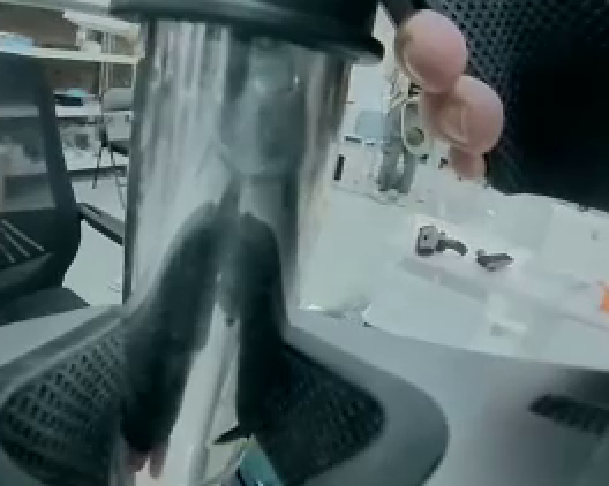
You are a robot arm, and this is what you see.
Q: What's the 3D distance the spot at pixel (118, 192) to the spot at pixel (35, 24), in cm? Leave out the unit.
A: 170
Q: need distance the spot at pixel (407, 319) to the spot at pixel (51, 8)
In cm, please. Leave out the unit.
A: 338
Q: Estimate the true distance between the spot at pixel (3, 263) and the spot at pixel (68, 120). In cm, please. Leave out the unit.
A: 276
Q: For my depth test, please say which of the spot at pixel (407, 319) and the spot at pixel (118, 192) is the farther object.
A: spot at pixel (118, 192)
Q: Is the camera more than 400 cm away from the spot at pixel (51, 8)? Write 1 for yes and 0 for no.
A: 0
